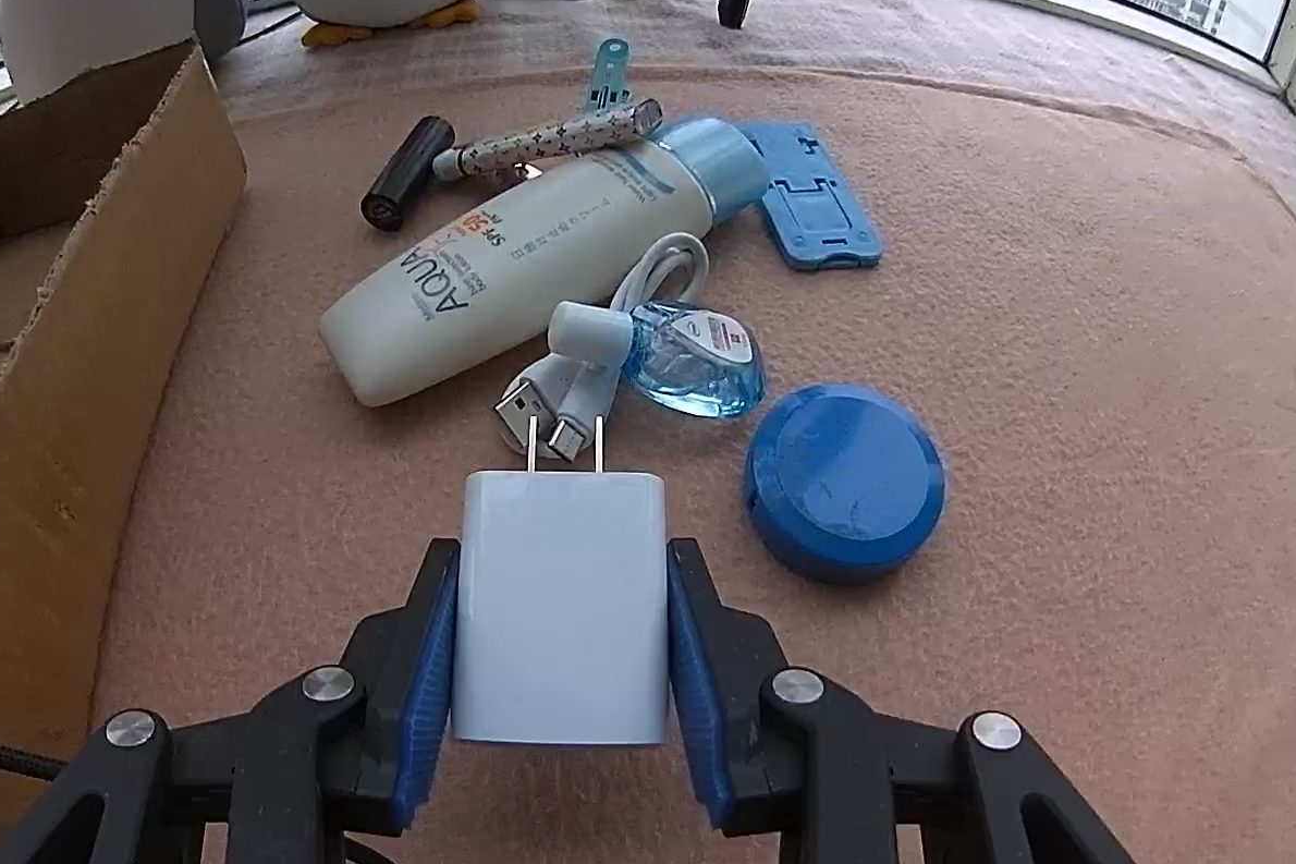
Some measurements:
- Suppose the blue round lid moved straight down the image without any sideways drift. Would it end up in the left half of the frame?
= no
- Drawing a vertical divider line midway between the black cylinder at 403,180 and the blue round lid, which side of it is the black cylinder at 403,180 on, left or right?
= left
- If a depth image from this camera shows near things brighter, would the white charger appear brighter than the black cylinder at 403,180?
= yes
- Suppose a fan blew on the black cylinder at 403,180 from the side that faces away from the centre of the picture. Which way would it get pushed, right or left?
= right
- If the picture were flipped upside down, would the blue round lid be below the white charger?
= yes
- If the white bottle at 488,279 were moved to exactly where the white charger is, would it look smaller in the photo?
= no
